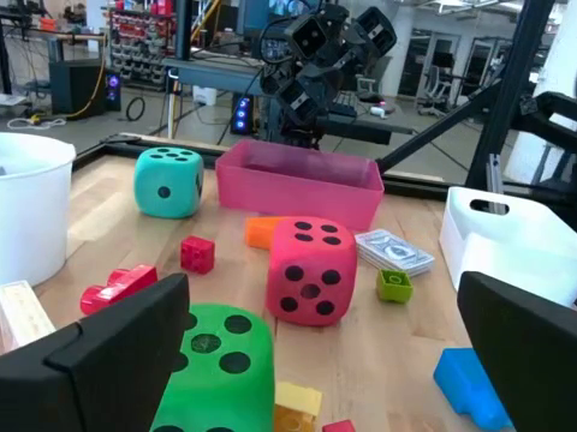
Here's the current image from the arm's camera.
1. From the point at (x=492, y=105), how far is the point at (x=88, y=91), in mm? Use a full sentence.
The vector from the point at (x=492, y=105) to the point at (x=88, y=91) has a length of 4691 mm.
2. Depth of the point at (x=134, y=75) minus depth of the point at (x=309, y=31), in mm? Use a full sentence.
From the viewpoint, the point at (x=134, y=75) is farther than the point at (x=309, y=31) by approximately 4363 mm.
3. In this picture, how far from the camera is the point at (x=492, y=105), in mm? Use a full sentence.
Judging by eye, the point at (x=492, y=105) is 700 mm from the camera.
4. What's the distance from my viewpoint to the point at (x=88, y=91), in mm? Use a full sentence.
From the viewpoint of this photo, the point at (x=88, y=91) is 4396 mm away.
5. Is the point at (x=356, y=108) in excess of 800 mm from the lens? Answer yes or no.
Yes
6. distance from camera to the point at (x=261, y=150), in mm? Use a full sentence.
The point at (x=261, y=150) appears at a camera distance of 724 mm.
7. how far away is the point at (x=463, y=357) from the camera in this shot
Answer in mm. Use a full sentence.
The z-distance from the camera to the point at (x=463, y=357) is 306 mm.
